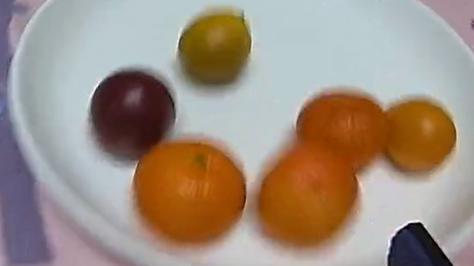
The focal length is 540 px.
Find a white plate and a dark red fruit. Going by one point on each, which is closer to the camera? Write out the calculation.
White plate: at (329, 22), depth ≈ 34.0 cm
Dark red fruit: at (130, 108), depth ≈ 23.1 cm
Comparison: 23.1 < 34.0
Answer: dark red fruit
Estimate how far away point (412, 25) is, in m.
0.320
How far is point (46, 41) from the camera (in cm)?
27.9
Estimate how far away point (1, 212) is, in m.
0.229
